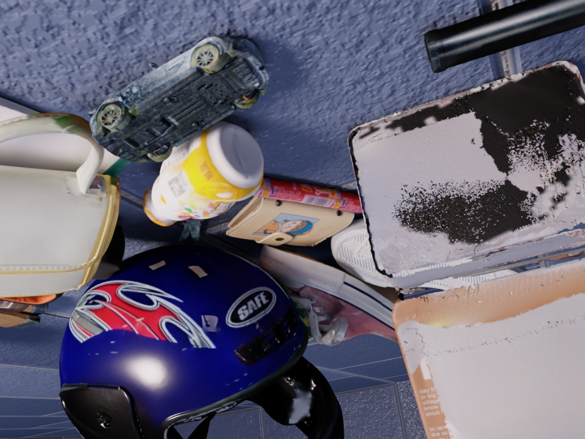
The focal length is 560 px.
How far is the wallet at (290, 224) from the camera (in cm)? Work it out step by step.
Opposite edges: (226, 234), (354, 213)
True span across the view: about 13.6 cm
Span in pixels = sqrt((354 - 226)^2 + (234 - 213)^2) = 130 px
Depth = focal length * true span / span in pixels = 560 * 13.6 / 130 = 58.6 cm
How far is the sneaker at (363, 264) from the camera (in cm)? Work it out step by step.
Opposite edges: (351, 224), (509, 276)
True span across the view: about 19.7 cm
Span in pixels = sqrt((509 - 351)^2 + (276 - 224)^2) = 166 px
Depth = focal length * true span / span in pixels = 560 * 19.7 / 166 = 66.5 cm
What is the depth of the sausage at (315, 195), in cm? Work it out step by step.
Opposite edges: (259, 186), (360, 203)
True span across the view: about 9.8 cm
Span in pixels = sqrt((360 - 259)^2 + (203 - 186)^2) = 102 px
Depth = focal length * true span / span in pixels = 560 * 9.8 / 102 = 53.8 cm
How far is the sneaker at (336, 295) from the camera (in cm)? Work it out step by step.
Opposite edges: (261, 266), (392, 316)
True span across the view: about 16.9 cm
Span in pixels = sqrt((392 - 261)^2 + (316 - 266)^2) = 140 px
Depth = focal length * true span / span in pixels = 560 * 16.9 / 140 = 67.6 cm
